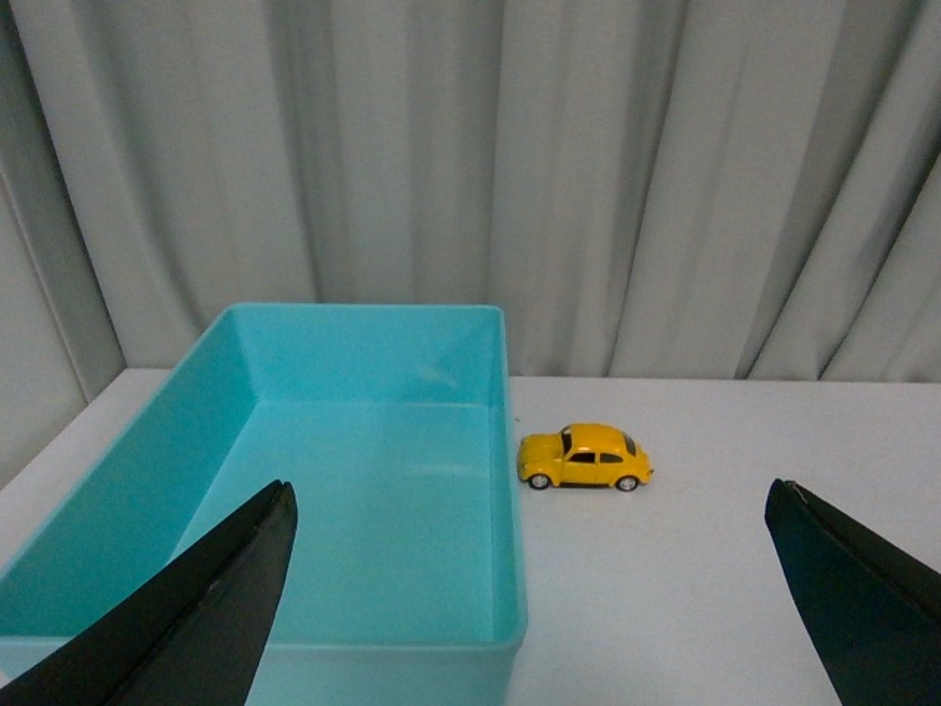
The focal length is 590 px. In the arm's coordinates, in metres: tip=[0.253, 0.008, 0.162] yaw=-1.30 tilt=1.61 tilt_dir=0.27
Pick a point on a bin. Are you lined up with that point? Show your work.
Bin: at (366, 500)
Going straight down, the gripper lands: below the picture
Gap right in the picture ≈ -0.081 m
Gap up in the picture ≈ 0.269 m
Picture right, in the arm's axes = (cos(yaw), sin(yaw)) = (cos(-1.30), sin(-1.30)) = (0.267, -0.964)
Picture up, in the arm's axes = (-sin(yaw), cos(yaw)) = (0.964, 0.267)
Move = gap right × picture right + gap up × picture up = -0.081 × (0.267, -0.964) + 0.269 × (0.964, 0.267) = (0.238, 0.150) m
Goal = tip + move = (0.253, 0.008) + (0.238, 0.150) = (0.491, 0.158) m
Length of the move = √(0.238² + 0.150²) = 0.281 m
Lined up (within 0.02 m)? 0.281 ≥ 0.02, so no
